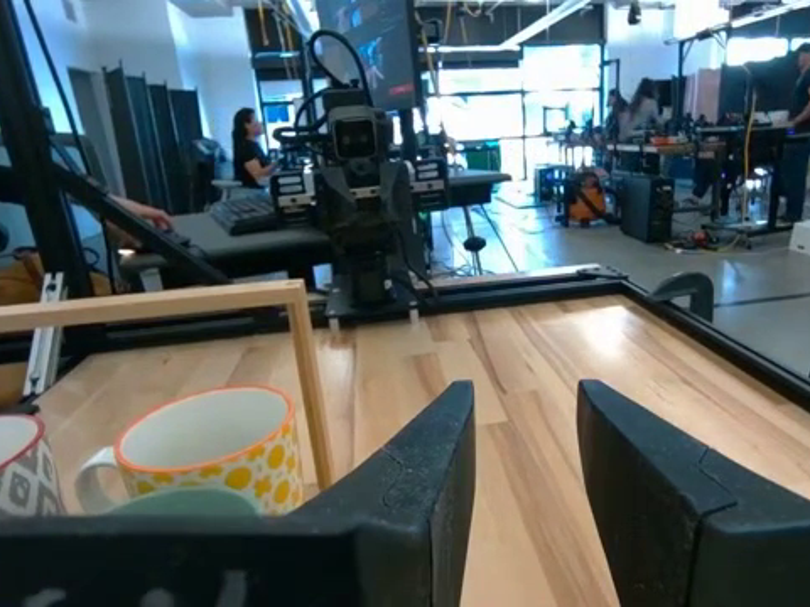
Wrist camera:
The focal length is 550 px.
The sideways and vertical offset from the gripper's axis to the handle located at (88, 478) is 20.9 cm to the left and 12.1 cm down.
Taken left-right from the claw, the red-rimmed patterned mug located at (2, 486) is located 23.7 cm to the left.
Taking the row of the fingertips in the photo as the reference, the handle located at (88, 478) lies below it.
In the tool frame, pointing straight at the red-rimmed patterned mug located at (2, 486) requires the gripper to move down.
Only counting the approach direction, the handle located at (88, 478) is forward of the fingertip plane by 13.0 cm.
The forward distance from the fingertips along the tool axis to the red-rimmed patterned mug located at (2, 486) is 11.5 cm.
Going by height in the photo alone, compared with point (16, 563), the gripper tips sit higher.
